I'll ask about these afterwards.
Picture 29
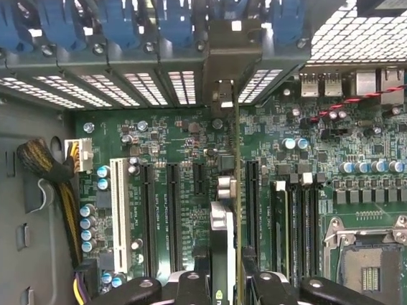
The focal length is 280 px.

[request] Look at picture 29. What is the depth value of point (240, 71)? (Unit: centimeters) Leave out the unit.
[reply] 13
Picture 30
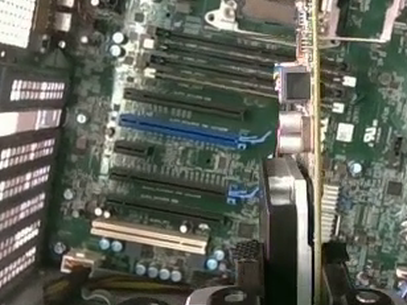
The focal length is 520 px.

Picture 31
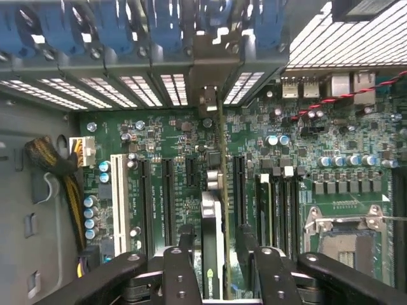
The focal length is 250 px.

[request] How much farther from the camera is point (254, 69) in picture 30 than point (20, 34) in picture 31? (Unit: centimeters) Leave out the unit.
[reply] 29
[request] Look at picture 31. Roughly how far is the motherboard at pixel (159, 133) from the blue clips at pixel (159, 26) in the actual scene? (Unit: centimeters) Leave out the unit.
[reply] 13
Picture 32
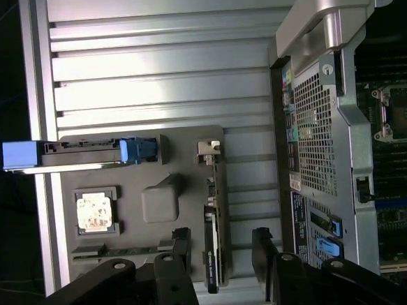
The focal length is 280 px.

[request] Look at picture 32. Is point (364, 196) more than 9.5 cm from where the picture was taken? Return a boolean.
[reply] True
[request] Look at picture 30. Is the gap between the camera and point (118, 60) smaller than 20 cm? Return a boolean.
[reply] False
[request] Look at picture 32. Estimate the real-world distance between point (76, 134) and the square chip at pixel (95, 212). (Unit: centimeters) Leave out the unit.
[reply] 11
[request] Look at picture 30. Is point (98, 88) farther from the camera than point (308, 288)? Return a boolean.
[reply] True
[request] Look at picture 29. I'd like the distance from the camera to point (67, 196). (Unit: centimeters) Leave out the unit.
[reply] 20
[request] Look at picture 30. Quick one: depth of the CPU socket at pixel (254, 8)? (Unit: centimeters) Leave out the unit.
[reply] 38
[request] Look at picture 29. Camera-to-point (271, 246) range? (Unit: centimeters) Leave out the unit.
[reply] 22
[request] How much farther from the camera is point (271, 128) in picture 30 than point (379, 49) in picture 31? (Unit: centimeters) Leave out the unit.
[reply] 24
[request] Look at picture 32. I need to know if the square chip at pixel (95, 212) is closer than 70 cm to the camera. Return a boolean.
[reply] True
